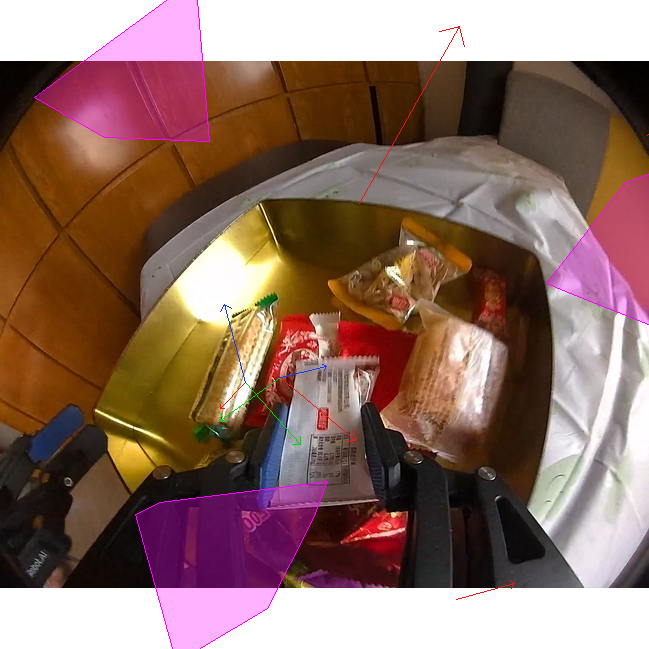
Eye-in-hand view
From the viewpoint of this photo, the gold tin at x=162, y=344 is 7.6 in away.
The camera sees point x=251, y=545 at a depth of 3.5 in.
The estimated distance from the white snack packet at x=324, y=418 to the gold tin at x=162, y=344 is 6.9 in.
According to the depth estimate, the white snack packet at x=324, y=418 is 4.3 in from the camera.
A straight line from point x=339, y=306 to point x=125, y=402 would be 8.2 in long.
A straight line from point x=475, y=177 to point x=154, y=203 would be 29.8 in long.
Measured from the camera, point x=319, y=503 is 3.4 in away.
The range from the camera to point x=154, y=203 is 19.6 in.
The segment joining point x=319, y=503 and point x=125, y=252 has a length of 31.4 in.
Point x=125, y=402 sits 6.5 in from the camera.
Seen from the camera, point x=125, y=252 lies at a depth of 20.6 in.
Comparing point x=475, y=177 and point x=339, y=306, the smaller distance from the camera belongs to point x=339, y=306.
